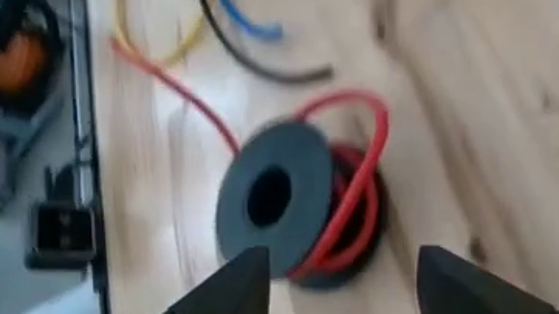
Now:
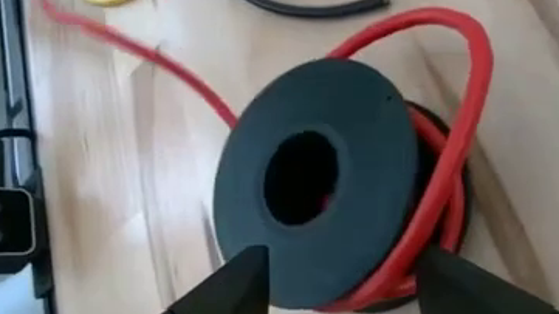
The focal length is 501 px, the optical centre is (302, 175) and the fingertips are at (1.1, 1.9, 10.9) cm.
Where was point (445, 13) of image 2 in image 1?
[361, 93]
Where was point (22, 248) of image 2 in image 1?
[87, 248]
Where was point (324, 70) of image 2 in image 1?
[288, 129]
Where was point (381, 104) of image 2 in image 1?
[319, 153]
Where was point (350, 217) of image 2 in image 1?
[296, 221]
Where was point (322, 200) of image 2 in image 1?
[282, 211]
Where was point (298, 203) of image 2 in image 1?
[267, 213]
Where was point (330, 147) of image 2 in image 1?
[287, 178]
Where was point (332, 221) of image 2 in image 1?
[285, 224]
